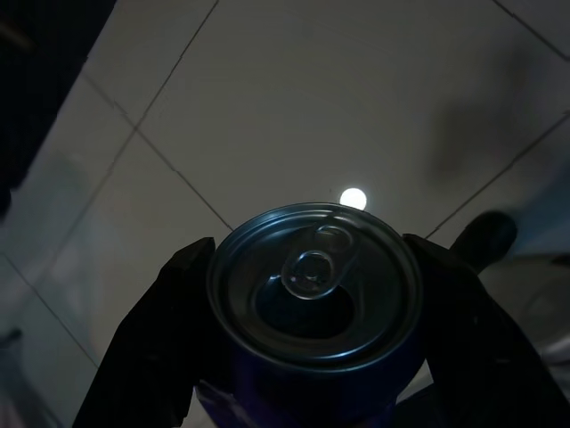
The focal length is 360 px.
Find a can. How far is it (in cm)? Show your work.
Pixel: (315, 283)
Endpoints: (215, 316), (420, 313)
Size in the image = √((420 - 215)² + (316 - 313)²) = 205 px
Physical size ≈ 4.3 cm
Depth = focal length · physical size / size in the image = 360 · 4.3 / 205 = 7.6 cm
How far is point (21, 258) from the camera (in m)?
0.89
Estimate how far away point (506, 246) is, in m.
0.51
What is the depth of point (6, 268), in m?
0.91
